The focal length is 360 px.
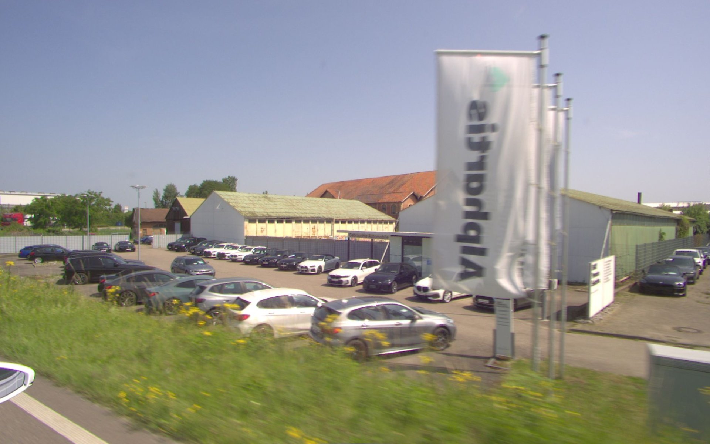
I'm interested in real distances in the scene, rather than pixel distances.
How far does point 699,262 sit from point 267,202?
47955 millimetres

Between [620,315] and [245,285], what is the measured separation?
14557 millimetres

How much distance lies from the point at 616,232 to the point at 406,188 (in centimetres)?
5417

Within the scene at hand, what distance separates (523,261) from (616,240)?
21.1m

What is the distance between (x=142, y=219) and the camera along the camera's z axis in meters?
75.7

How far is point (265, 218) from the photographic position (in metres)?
48.1

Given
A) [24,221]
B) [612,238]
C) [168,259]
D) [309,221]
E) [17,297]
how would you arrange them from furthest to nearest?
[24,221], [309,221], [168,259], [612,238], [17,297]

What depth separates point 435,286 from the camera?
5.92m

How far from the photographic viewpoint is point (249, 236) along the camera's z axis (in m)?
45.9

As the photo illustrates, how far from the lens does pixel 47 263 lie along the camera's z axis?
3222 centimetres

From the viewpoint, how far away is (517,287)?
5.53m

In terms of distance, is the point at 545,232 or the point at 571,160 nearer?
the point at 545,232

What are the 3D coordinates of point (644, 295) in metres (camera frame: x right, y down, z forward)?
(14.58, 3.21, 18.29)

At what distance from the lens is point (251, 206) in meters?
50.7

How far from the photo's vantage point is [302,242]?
41223 millimetres

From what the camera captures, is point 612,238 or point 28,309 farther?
point 612,238

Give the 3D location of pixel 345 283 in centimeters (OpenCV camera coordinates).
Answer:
(-60, 319, 2184)

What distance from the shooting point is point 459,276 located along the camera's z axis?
5.73 meters

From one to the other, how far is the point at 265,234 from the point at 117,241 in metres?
23.8

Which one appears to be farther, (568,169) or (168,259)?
(168,259)

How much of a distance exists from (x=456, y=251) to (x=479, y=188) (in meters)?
1.01

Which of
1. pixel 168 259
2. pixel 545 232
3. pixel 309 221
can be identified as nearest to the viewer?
pixel 545 232

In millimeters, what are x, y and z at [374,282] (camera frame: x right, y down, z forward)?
(1034, 2804, 19770)
